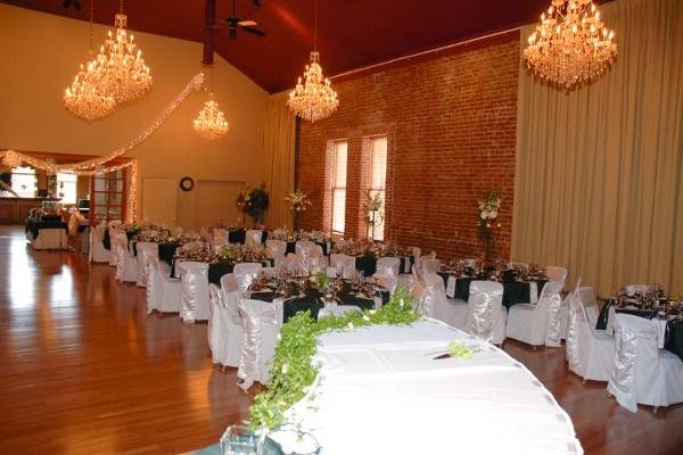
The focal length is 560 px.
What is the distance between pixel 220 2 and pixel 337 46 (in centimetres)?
273

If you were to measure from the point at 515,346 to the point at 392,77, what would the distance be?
7.05 meters

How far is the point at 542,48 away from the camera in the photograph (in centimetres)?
531

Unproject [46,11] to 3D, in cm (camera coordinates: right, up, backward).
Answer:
(-701, 512, -1319)

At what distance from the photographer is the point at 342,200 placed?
1353 cm

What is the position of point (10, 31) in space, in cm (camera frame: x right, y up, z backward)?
(-762, 452, -1281)

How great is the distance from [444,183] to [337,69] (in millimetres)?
4708

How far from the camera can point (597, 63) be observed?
5.28 m

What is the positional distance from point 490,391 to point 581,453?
1.62ft

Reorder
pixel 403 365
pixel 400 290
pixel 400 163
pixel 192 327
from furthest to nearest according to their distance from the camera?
pixel 400 163 > pixel 192 327 > pixel 400 290 > pixel 403 365

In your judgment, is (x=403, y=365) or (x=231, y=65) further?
(x=231, y=65)

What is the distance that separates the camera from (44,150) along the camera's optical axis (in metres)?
13.5

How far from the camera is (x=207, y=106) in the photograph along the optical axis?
40.6 feet

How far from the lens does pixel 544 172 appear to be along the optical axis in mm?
8836

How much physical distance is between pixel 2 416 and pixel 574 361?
16.8 feet

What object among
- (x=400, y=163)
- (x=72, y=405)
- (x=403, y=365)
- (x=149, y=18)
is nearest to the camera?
(x=403, y=365)

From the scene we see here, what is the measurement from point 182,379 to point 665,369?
4281mm

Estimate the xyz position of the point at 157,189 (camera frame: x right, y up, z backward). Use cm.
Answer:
(-494, 103, -1495)

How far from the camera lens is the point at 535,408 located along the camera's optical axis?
2.21 m

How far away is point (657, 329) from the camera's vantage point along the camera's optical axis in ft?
16.0

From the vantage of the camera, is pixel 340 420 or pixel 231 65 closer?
pixel 340 420

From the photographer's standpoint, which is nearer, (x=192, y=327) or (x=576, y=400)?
(x=576, y=400)

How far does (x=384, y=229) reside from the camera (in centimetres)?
1197
